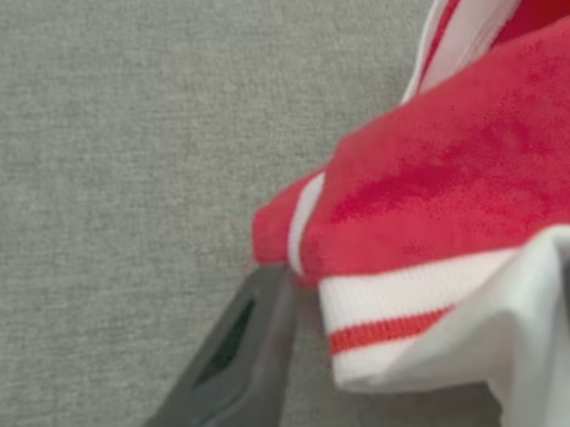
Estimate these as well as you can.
> depth from camera for the spot at pixel x=5, y=306
[A] 3.5 centimetres
[B] 15.8 centimetres
[C] 7.5 centimetres
B
> How far does the camera sit from the spot at pixel x=87, y=267?
[A] 33.6 centimetres
[B] 16.4 centimetres
B
> Estimate the distance between the camera and the spot at pixel x=108, y=247.
[A] 16.7 centimetres
[B] 31.7 centimetres
A
> is the spot at pixel x=32, y=32 behind the spot at pixel x=449, y=218 depth-wise
[A] No
[B] Yes
B
> Please tell me the depth of the spot at pixel x=114, y=68 as seen from the camera.
[A] 34.7 centimetres
[B] 20.5 centimetres
B
> Say the depth of the spot at pixel x=417, y=358.
[A] 22.9 centimetres
[B] 7.4 centimetres
[C] 10.8 centimetres
[D] 15.7 centimetres
C
